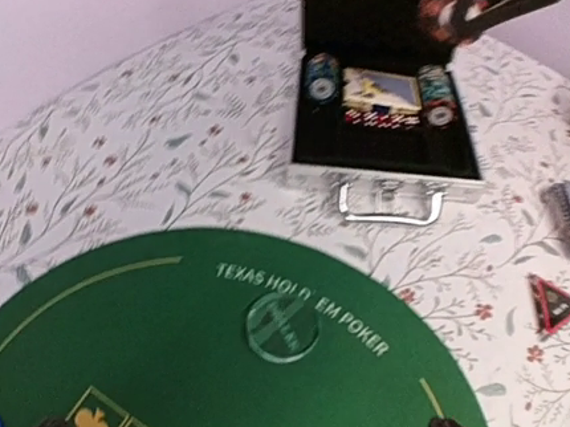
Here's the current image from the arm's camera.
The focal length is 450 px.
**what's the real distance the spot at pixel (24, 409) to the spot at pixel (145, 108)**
38.5 centimeters.

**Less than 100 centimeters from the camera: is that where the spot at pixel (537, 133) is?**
Yes.

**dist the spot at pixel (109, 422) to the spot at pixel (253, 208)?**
24.1 centimeters.

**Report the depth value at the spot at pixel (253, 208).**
44.6 centimeters.

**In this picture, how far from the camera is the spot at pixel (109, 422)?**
30.9 centimeters.

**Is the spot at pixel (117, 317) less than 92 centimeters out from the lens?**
Yes.

